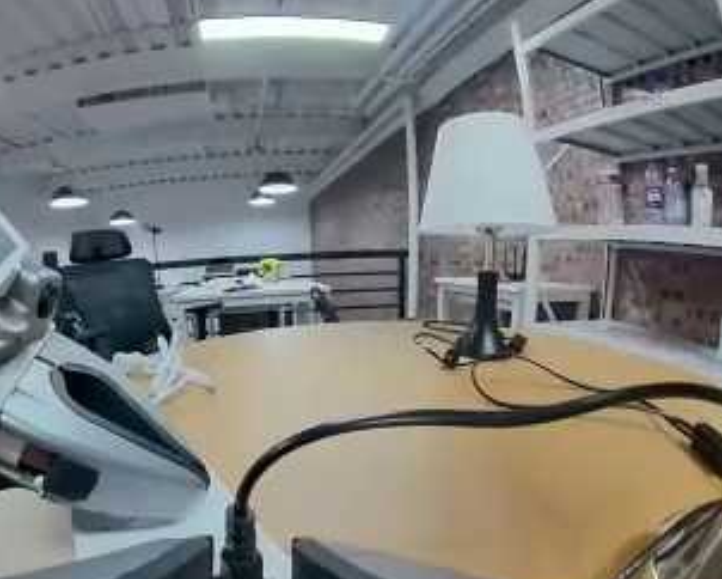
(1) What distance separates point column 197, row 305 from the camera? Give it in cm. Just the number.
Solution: 149.8
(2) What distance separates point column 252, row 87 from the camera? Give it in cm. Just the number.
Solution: 338.5
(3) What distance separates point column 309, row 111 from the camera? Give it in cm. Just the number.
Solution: 405.8
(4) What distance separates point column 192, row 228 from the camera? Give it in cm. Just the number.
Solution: 466.0
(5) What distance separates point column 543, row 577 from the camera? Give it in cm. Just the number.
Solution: 14.4
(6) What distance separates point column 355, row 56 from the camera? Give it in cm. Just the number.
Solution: 288.5
